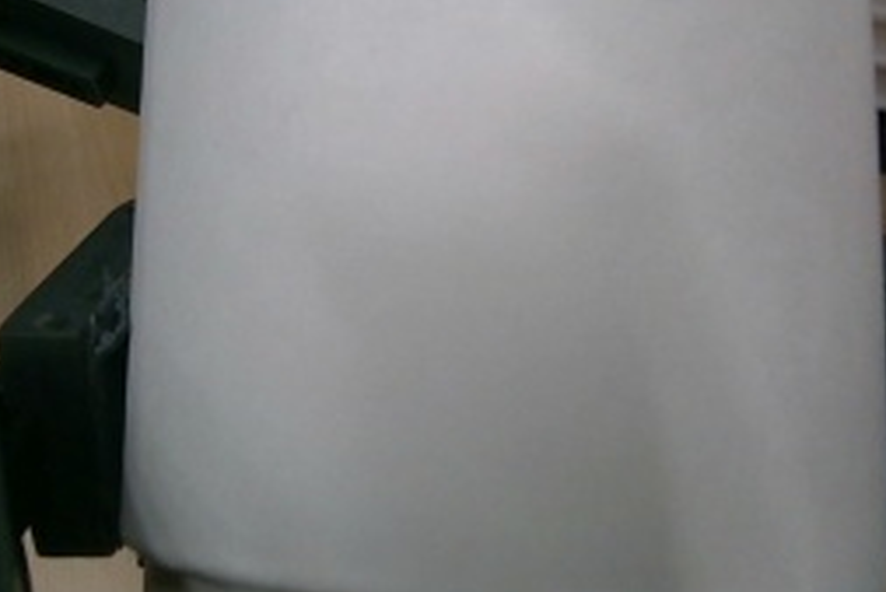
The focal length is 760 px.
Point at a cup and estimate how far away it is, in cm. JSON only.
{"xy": [506, 173], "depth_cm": 5.5}
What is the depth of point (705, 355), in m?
0.056
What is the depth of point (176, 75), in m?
0.064
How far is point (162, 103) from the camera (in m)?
0.065
